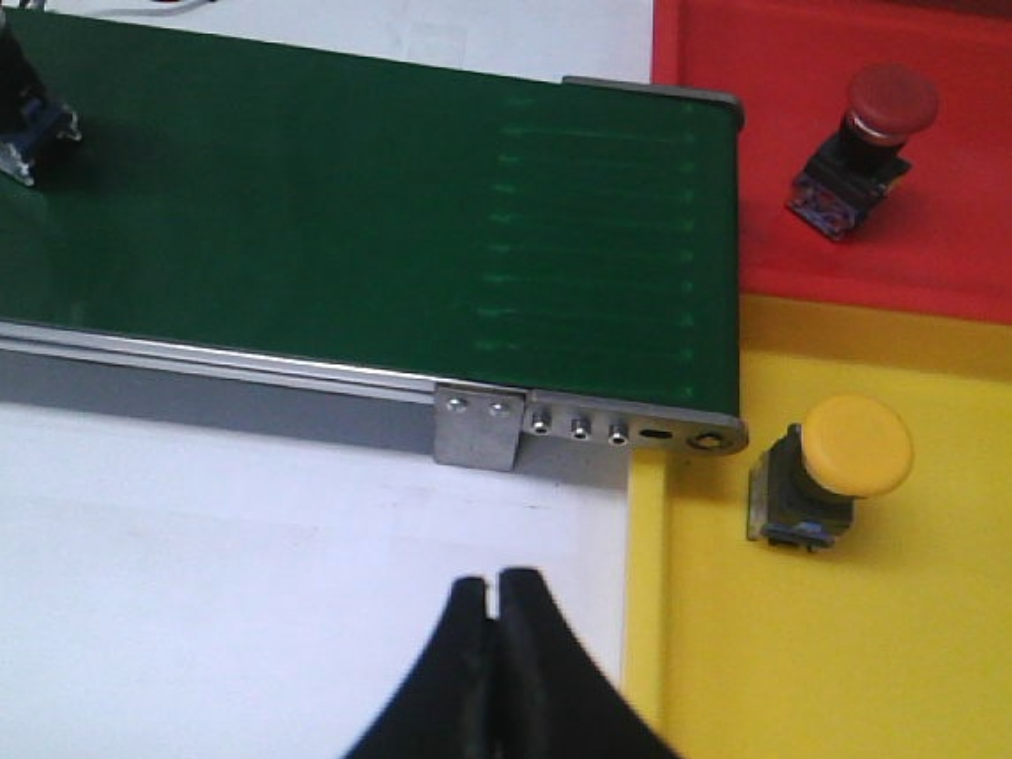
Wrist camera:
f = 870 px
nearer to lens (the red tray at column 965, row 239 / the yellow tray at column 862, row 689): the yellow tray
the red button at column 894, row 101 - width: 4 cm
the yellow button at column 855, row 441 width across: 4 cm
depth order the red button at column 894, row 101 vs the yellow button at column 855, row 441 - farther: the red button
Distance (the red tray at column 965, row 239, the yellow button at column 855, row 441): 20 cm
distance the red button at column 894, row 101 to the yellow tray at column 862, row 689: 24 cm
